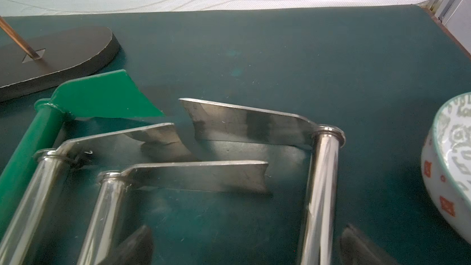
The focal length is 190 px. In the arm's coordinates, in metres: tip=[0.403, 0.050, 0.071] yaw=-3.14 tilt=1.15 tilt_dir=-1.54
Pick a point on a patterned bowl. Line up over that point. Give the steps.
Patterned bowl: at (464, 156)
Where the gripper would land: (248, 255)
Error right in the picture ~ 0.172 m
Error up in the picture ~ 0.060 m
Picture right, in the arm's axes = (cos(yaw), sin(yaw)) = (cos(-3.14), sin(-3.14)) = (-1.000, -0.002)
Picture up, in the arm's axes = (-sin(yaw), cos(yaw)) = (0.002, -1.000)
Move = error right * picture right + error up * picture up = 0.172 * (-1.000, -0.002) + 0.060 * (0.002, -1.000) = (-0.172, -0.060) m
Target = tip + move = (0.403, 0.050) + (-0.172, -0.060) = (0.231, -0.010) m
Length of the move = sqrt((-0.172)**2 + (-0.060)**2) = 0.182 m
Lined up already (within 0.02 m)? 0.182 >= 0.02, so no
